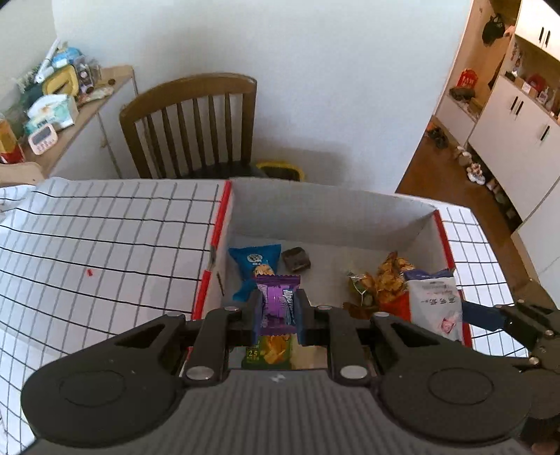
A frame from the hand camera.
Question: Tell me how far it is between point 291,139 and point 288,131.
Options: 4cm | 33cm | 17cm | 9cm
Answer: 4cm

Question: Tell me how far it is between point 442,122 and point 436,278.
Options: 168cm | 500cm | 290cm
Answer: 290cm

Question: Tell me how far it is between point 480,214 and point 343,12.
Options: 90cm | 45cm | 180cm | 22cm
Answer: 180cm

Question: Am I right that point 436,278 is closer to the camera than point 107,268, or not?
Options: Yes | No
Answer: Yes

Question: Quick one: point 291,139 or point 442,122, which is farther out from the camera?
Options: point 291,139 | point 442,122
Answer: point 442,122

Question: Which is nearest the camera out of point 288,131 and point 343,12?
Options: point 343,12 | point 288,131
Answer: point 343,12

